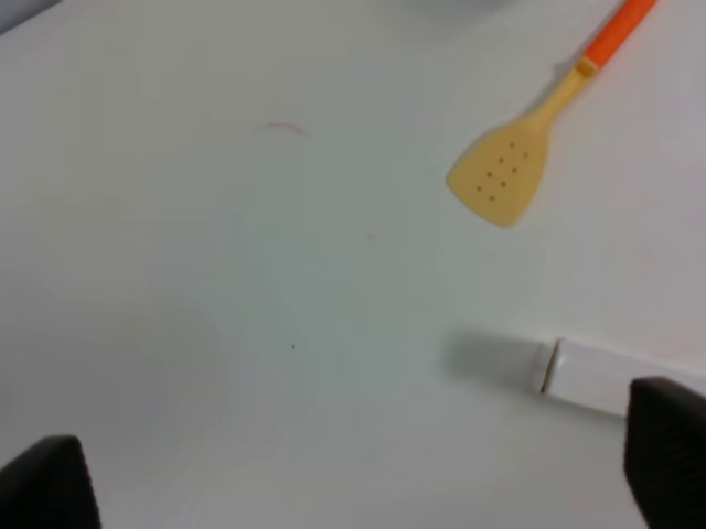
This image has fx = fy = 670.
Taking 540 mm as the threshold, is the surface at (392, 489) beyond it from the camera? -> No
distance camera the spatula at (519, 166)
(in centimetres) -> Roughly 40 cm.
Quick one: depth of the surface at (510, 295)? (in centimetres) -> It's about 40 cm away.
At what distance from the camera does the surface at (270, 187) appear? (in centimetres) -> It's 44 cm away.
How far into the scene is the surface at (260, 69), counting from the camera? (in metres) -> Roughly 0.45 m.
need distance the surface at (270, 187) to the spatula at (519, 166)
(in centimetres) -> They're about 16 cm apart.
